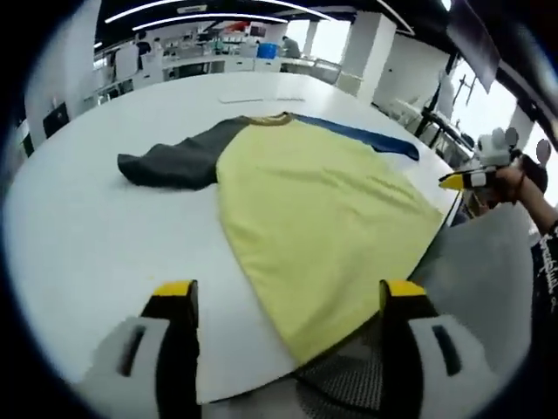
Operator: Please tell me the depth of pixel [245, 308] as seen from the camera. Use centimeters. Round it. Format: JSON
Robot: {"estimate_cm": 14}
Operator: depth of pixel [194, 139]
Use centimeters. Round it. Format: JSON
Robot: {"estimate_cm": 30}
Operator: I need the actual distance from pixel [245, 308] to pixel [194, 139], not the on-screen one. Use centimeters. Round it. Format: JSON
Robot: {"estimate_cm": 30}
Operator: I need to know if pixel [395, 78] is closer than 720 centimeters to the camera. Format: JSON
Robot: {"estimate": true}
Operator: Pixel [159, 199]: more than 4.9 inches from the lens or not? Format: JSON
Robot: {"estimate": true}
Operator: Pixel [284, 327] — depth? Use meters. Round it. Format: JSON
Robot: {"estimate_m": 0.13}
